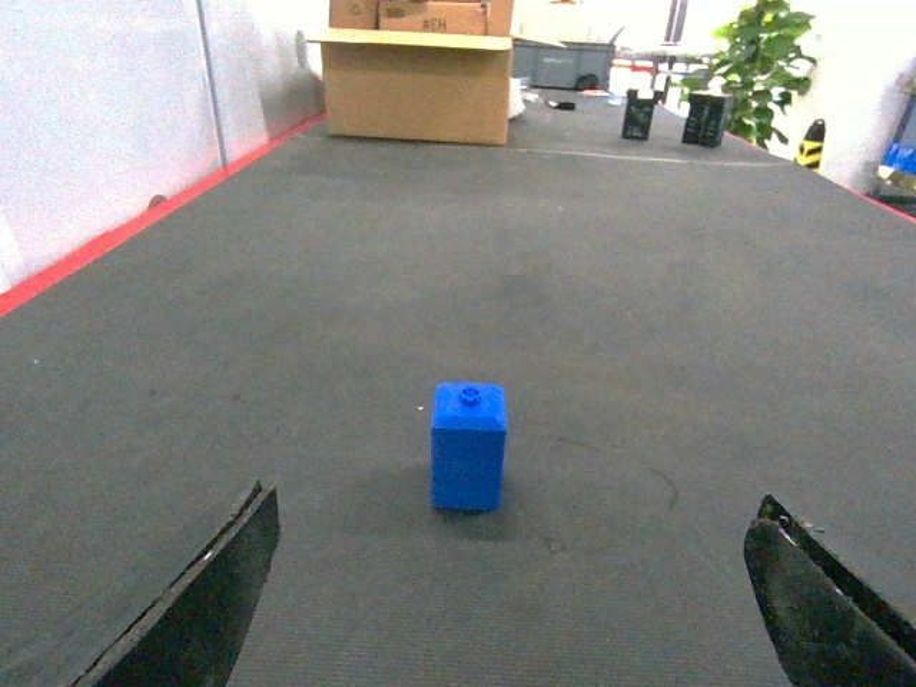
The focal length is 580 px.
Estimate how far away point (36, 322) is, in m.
0.574
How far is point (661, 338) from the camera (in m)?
0.600
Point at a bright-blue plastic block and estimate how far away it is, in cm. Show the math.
Pixel: (468, 411)
Endpoints: (465, 508), (472, 382)
Apparent size = √((472 − 465)² + (508 − 382)²) = 126 px
Actual size ≈ 8.3 cm
Distance = focal length × actual size / apparent size = 580 × 8.3 / 126 = 38.2 cm
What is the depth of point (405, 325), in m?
0.597
